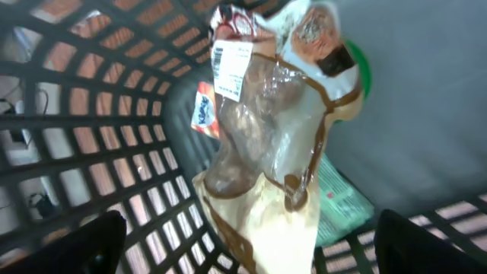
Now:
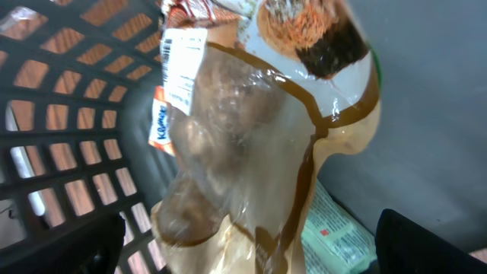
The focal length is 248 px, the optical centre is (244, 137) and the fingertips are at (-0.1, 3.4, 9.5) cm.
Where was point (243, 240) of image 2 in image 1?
[274, 189]
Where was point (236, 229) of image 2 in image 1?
[269, 181]
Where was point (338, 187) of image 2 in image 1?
[341, 163]
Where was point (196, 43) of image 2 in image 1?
[244, 52]
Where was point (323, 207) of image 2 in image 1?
[330, 175]
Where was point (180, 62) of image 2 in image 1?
[230, 64]
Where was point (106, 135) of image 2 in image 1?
[153, 121]
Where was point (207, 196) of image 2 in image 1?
[245, 161]
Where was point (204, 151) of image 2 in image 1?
[248, 126]
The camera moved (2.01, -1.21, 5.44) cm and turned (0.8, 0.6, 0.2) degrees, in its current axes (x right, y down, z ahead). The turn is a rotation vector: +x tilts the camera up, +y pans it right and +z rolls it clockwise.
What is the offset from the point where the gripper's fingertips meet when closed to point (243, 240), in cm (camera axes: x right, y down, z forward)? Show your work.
Match in image 1: (274, 189)
Lens distortion: small
Corrected for the turn = (274, 189) rotated by (-0.8, -0.6, -0.2) degrees = (272, 192)
Parallax in y = 192 − 240 = -48 px
Pixels from centre = 192 − 137 = 55 px
Depth = (focal length × move down − pixels from centre × move ahead) / parallax = (248 × (-1.21) − 55 × 5.44) / (-48) = (-300.08 − 299.2) / (-48) = -599.28 / (-48) = 12.5 cm
Right of the camera = (x − centre x) × depth / focal length = (243 − 244) × 12.5 / 248 = -0.1 cm
Down from the camera = (y − centre y) × depth / focal length = (240 − 137) × 12.5 / 248 = 5.2 cm
From the fingertips = (right, down, depth) − fingertips = (-0.1, 5.2, 12.5) − (-0.1, 3.4, 9.5) = (0.0, 1.8, 3.0) cm
Between the fingers? no
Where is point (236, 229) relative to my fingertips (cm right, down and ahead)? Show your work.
Match in image 1: (269, 181)
Lens distortion: small
Corrected for the turn = (269, 181) rotated by (-0.8, -0.6, -0.2) degrees = (267, 184)
Parallax in y = 184 − 229 = -45 px
Pixels from centre = 184 − 137 = 47 px
Depth = (focal length × move down − pixels from centre × move ahead) / parallax = (248 × (-1.21) − 47 × 5.44) / (-45) = (-300.08 − 255.68) / (-45) = -555.76 / (-45) = 12.4 cm
Right of the camera = (x − centre x) × depth / focal length = (236 − 244) × 12.4 / 248 = -0.4 cm
Down from the camera = (y − centre y) × depth / focal length = (229 − 137) × 12.4 / 248 = 4.6 cm
From the fingertips = (right, down, depth) − fingertips = (-0.4, 4.6, 12.4) − (-0.1, 3.4, 9.5) = (-0.3, 1.2, 2.9) cm
Between the fingers? no
